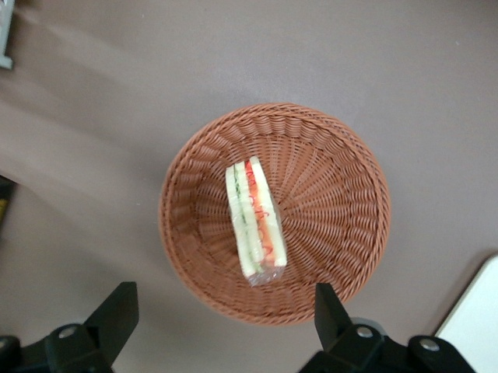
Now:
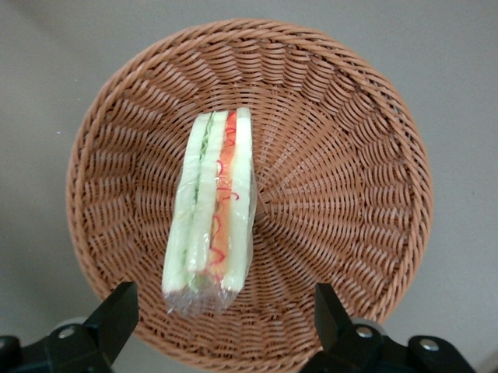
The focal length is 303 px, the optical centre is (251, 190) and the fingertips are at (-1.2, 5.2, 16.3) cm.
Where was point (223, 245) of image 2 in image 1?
[269, 243]
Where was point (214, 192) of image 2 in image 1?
[254, 215]
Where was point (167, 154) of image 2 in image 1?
[212, 197]
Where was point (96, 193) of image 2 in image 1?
[178, 235]
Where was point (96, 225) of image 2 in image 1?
[183, 254]
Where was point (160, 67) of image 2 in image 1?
[198, 150]
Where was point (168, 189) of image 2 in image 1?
[219, 219]
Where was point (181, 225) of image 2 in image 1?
[242, 239]
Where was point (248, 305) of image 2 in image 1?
[292, 278]
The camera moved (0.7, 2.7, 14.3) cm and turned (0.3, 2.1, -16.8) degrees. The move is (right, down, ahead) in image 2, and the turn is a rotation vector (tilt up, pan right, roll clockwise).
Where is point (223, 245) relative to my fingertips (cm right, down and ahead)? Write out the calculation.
In image 1: (269, 243)
Lens distortion: small
Corrected for the turn = (269, 243) rotated by (-0.3, -2.1, 16.8) degrees = (242, 246)
Shift in x = 242 - 223 = 19 px
Pixels from centre = 242 - 251 = -9 px
Depth = (focal length · move right - pixels from centre · move ahead) / shift = (303 · 0.7 - (-9) · 14.3) / 19 = (212.1 - (-128.7)) / 19 = 340.8 / 19 = 17.9 cm
Right of the camera = (x - centre x) · depth / focal length = (223 - 251) · 17.9 / 303 = -1.7 cm
Down from the camera = (y - centre y) · depth / focal length = (245 - 190) · 17.9 / 303 = 3.2 cm
Offset = (right, down, depth) - fingertips = (-1.7, 3.2, 17.9) - (-1.2, 5.2, 16.3) = (-0.5, -2.0, 1.6) cm
Would the fingertips close on that exact spot? no
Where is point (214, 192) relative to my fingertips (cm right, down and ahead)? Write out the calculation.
In image 1: (254, 215)
Lens distortion: small
Corrected for the turn = (254, 215) rotated by (-0.3, -2.1, 16.8) degrees = (235, 215)
Shift in y = 215 - 192 = 23 px
Pixels from centre = 215 - 190 = 25 px
Depth = (focal length · move down - pixels from centre · move ahead) / shift = (303 · 2.7 - 25 · 14.3) / 23 = (818.1 - 357.5) / 23 = 460.6 / 23 = 20.0 cm
Right of the camera = (x - centre x) · depth / focal length = (214 - 251) · 20.0 / 303 = -2.4 cm
Down from the camera = (y - centre y) · depth / focal length = (192 - 190) · 20.0 / 303 = 0.1 cm
Offset = (right, down, depth) - fingertips = (-2.4, 0.1, 20.0) - (-1.2, 5.2, 16.3) = (-1.2, -5.1, 3.7) cm
Would the fingertips close on that exact spot? no
